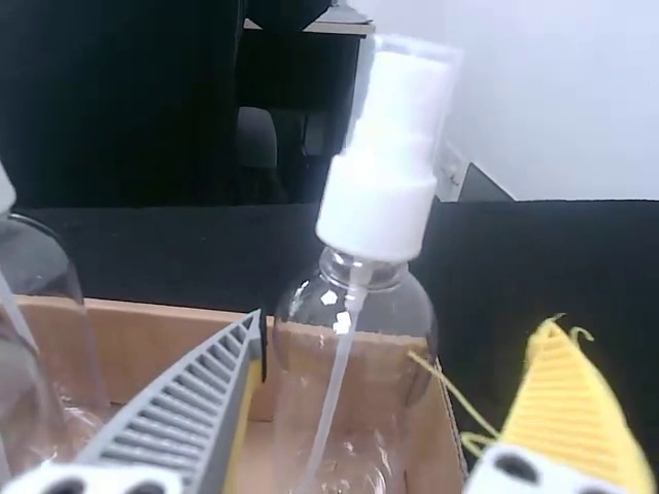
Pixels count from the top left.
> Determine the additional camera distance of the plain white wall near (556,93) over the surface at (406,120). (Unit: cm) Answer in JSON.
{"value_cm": 92.1}
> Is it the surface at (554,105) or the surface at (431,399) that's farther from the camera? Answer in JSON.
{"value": "surface at (554,105)"}
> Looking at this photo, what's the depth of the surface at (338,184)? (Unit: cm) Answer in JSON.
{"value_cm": 10.2}
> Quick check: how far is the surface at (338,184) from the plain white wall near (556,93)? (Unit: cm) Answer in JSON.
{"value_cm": 108.8}
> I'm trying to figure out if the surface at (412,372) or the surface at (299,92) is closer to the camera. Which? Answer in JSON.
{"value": "surface at (412,372)"}
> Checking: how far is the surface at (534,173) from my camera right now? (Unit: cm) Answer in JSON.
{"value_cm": 112.1}
